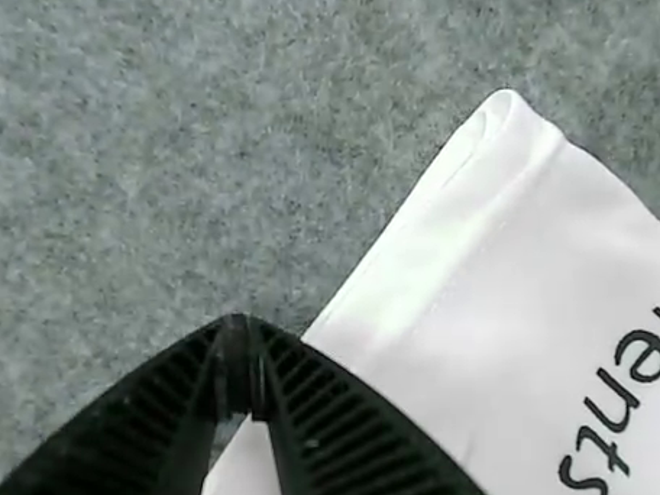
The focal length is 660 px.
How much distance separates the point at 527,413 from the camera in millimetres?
144

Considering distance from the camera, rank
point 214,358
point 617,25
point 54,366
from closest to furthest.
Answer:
point 214,358 → point 54,366 → point 617,25

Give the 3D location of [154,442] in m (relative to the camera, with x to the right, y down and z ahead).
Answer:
(-0.025, 0.028, 0.094)

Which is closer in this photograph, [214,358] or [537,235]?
[214,358]

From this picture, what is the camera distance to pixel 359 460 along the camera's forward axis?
0.09 meters

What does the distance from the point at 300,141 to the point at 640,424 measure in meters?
0.10

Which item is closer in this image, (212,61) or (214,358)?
(214,358)

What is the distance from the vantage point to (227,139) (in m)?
0.15

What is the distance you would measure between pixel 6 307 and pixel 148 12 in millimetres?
72

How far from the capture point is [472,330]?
14.3 cm

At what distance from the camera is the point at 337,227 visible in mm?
150

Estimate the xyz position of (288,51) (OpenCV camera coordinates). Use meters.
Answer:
(-0.009, -0.045, 0.150)

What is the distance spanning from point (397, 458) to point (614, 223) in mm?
85

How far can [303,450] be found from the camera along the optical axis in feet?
0.31

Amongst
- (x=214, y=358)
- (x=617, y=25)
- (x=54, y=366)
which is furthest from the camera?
(x=617, y=25)

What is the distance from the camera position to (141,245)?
141mm

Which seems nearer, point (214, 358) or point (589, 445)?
point (214, 358)

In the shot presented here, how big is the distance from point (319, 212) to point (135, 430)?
69 mm

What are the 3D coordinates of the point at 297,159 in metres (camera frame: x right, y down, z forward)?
(-0.007, -0.020, 0.149)

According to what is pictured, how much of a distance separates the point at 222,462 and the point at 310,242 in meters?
0.05

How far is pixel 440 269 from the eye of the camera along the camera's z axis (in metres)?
0.14

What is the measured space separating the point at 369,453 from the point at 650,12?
0.449 ft

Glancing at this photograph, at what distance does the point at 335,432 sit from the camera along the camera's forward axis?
0.10 meters
